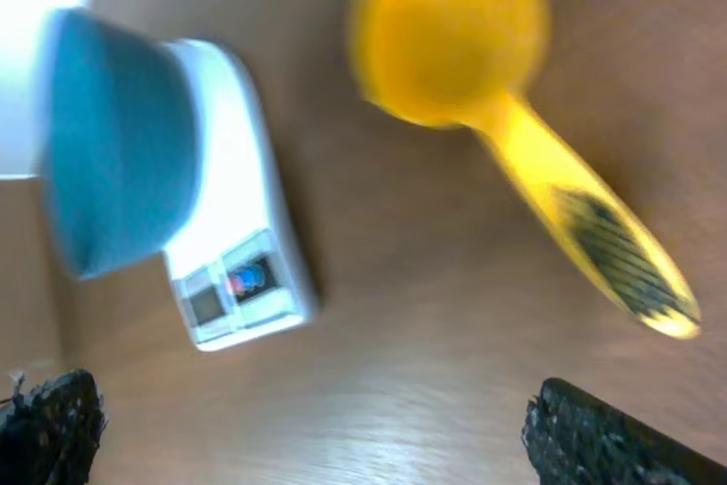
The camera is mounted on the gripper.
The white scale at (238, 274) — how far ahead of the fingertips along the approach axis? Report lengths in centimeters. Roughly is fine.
~19 cm
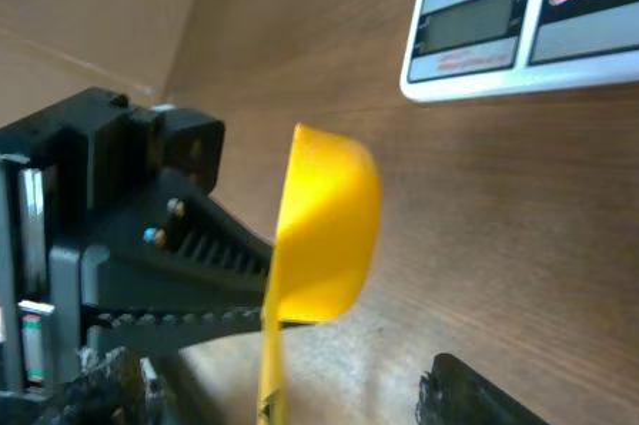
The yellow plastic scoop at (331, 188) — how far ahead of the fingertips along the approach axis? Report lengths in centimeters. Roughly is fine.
~5 cm
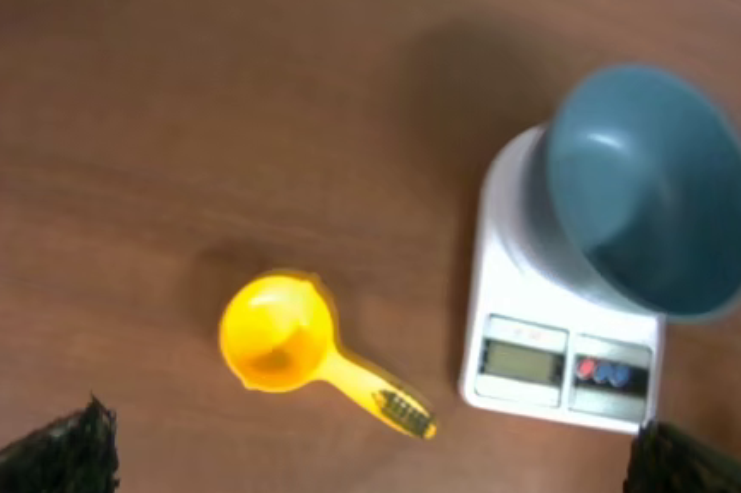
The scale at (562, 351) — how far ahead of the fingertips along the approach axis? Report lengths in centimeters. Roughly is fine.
~25 cm
